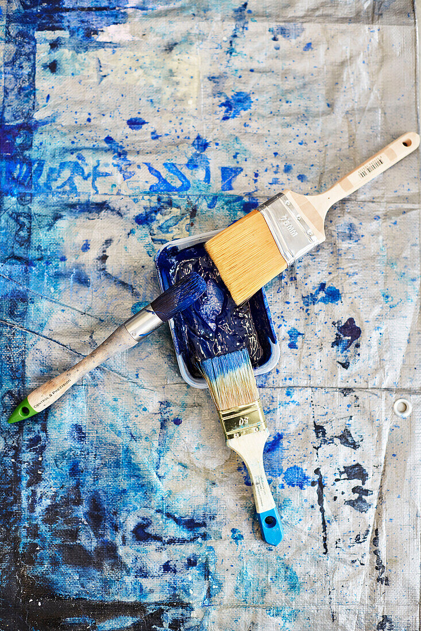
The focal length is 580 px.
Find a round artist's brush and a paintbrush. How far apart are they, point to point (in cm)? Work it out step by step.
Round artist's brush: pixel (115, 343), depth: about 62.8 cm
Paintbrush: pixel (288, 226), depth: about 64.0 cm
Difference in the image plane: about 22.8 cm
Depth difference = 64.0 - 62.8 = 1.2 cm
Total distance = sqrt(difference in the image plane^2 + depth difference^2) = sqrt(22.8^2 + 1.2^2) = 22.8 cm
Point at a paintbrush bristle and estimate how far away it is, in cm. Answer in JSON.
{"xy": [246, 256], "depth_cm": 63.1}
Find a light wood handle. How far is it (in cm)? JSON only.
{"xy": [80, 370], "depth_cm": 63.3}
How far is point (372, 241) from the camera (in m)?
0.697
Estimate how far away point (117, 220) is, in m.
0.697
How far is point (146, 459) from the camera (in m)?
0.672
